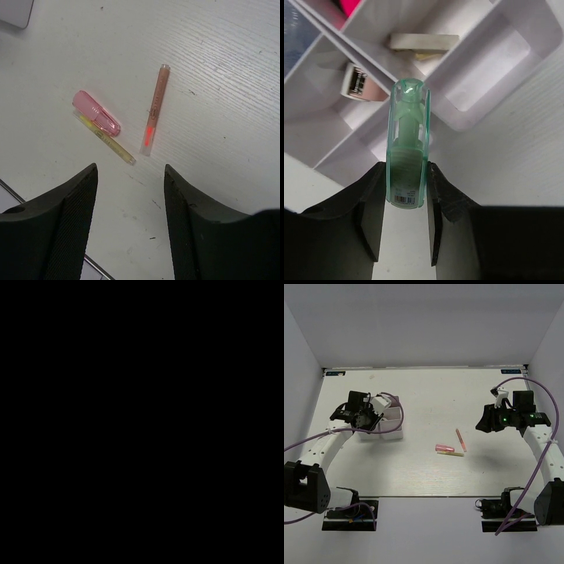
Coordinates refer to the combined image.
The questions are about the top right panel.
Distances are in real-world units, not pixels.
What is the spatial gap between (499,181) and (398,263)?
0.18 m

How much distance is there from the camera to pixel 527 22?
167 millimetres

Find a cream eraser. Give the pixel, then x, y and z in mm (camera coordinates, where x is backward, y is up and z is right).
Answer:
(423, 41), at (-181, 78, -1)

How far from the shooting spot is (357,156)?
9.54 inches

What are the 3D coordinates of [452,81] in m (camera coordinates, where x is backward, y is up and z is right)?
(-0.230, 0.059, 0.029)

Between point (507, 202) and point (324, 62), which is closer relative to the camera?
point (324, 62)

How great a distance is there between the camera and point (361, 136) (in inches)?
9.88

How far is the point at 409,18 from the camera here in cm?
19.1

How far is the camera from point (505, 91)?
0.699 ft

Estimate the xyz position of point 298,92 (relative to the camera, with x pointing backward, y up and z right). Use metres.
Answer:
(-0.166, 0.035, -0.094)

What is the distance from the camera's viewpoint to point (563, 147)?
9.21 inches

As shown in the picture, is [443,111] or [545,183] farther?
[545,183]

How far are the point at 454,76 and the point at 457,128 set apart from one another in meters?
0.08

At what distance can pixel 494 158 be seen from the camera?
0.816 feet

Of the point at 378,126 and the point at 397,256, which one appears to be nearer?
the point at 378,126

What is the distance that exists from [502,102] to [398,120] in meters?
0.14

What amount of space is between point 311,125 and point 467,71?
16.0cm

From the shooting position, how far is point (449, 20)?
8.48 inches
